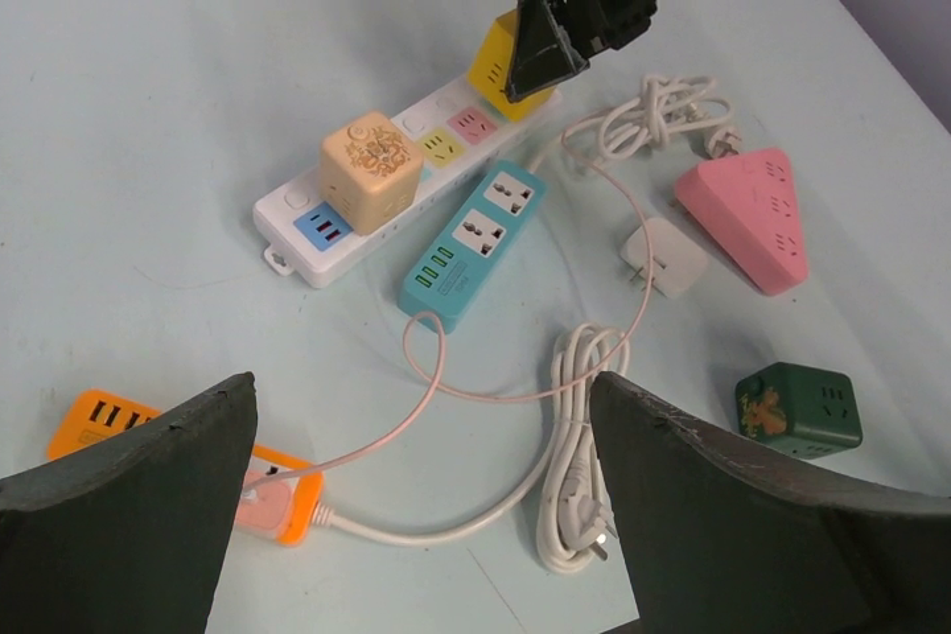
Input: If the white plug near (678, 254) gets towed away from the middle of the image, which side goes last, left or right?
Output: left
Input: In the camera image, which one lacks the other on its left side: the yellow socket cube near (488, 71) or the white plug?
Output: the yellow socket cube
